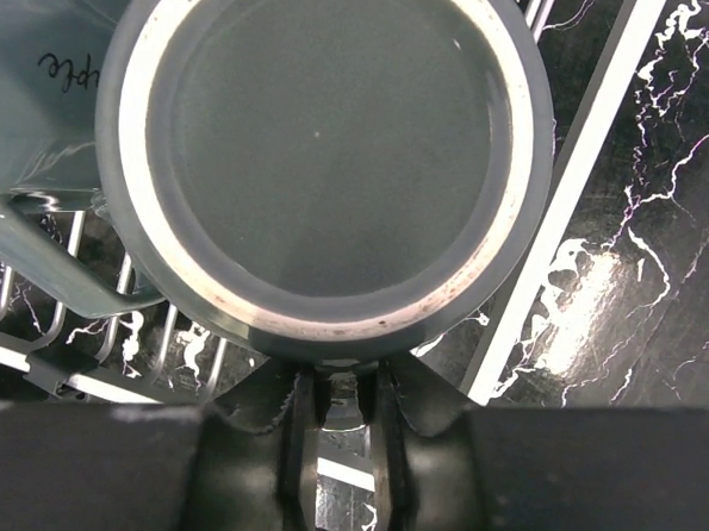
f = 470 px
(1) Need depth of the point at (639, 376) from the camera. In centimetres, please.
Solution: Approximately 23.6 centimetres.
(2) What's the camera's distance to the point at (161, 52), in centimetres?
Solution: Approximately 8.2 centimetres.
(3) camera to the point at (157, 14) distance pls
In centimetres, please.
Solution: Approximately 8.0 centimetres.
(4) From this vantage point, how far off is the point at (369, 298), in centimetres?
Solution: Approximately 8.9 centimetres.
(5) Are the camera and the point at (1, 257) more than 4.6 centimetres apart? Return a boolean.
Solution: True
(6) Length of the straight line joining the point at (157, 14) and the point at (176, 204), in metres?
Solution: Approximately 0.033 metres.
